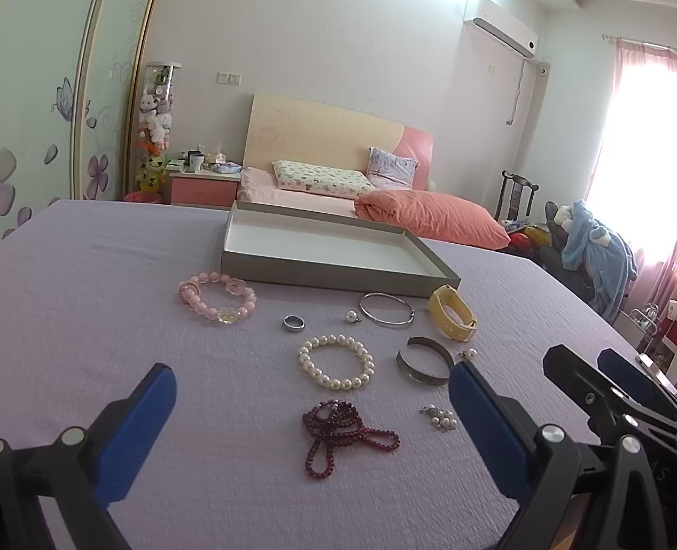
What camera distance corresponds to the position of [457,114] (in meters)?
2.544

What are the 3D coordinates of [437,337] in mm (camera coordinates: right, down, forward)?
(116, 73, 368)

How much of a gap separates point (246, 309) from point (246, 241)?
18.4cm

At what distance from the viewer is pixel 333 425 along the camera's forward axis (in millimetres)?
221

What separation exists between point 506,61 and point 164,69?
9.820 ft

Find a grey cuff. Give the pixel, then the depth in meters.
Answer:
[424,368], 0.313 meters

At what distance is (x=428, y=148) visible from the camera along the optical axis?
2.550 m

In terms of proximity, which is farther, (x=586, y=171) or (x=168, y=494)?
(x=586, y=171)

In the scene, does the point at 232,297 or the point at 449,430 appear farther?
the point at 232,297

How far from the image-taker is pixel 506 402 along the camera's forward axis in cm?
8.1

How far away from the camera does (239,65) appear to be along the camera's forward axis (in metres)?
1.891

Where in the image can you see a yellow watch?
(452, 312)

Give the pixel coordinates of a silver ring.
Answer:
(293, 323)

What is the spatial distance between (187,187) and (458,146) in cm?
229.6

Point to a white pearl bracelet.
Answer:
(336,362)

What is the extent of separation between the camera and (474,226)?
4.916 feet

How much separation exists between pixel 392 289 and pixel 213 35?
91.15 inches

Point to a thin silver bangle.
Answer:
(387,309)

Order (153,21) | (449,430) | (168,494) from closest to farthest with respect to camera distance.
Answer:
(168,494) → (449,430) → (153,21)

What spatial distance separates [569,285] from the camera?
175.0cm

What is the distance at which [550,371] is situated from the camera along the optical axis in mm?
136

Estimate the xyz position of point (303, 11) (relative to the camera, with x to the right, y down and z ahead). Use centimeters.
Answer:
(-21.3, -191.2, 180.5)

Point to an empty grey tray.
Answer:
(332, 247)
